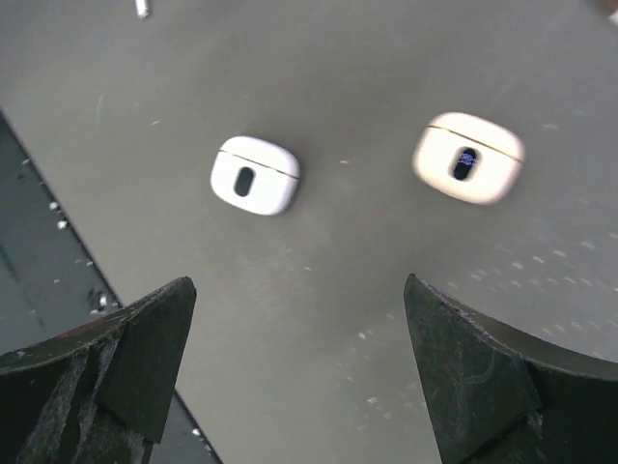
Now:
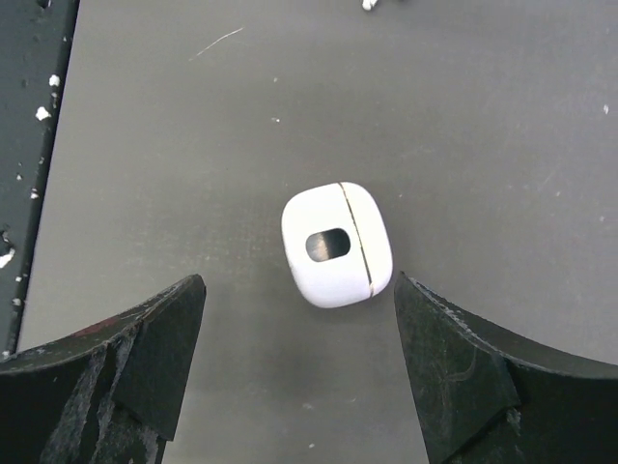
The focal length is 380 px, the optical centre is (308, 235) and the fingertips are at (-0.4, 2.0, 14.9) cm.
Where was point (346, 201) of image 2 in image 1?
[234, 155]
